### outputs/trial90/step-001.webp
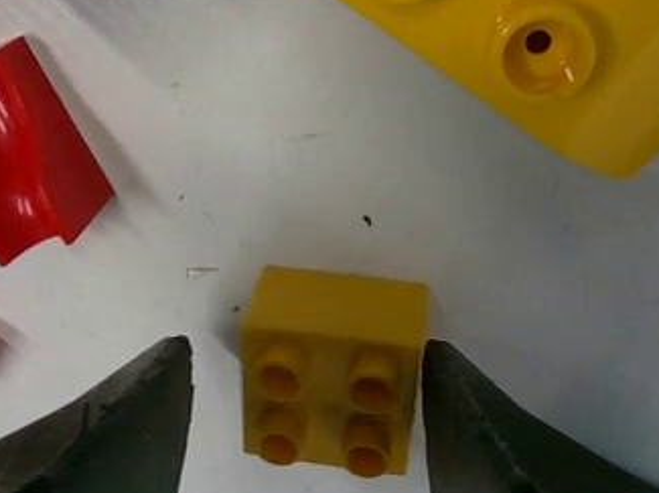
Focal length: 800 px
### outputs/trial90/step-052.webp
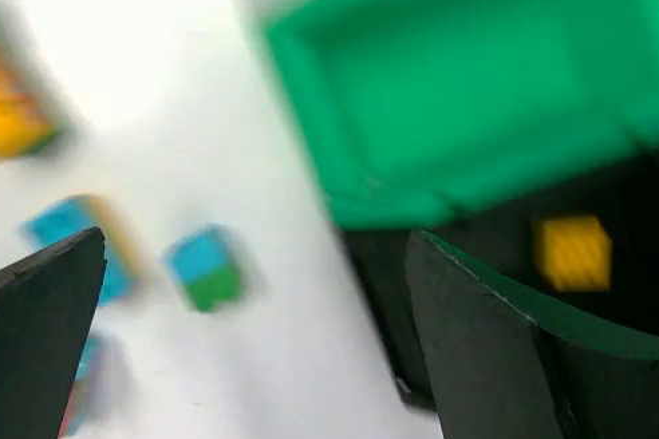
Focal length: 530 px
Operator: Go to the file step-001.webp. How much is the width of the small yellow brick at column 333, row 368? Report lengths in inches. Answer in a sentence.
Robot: I'd estimate 1.2 in.
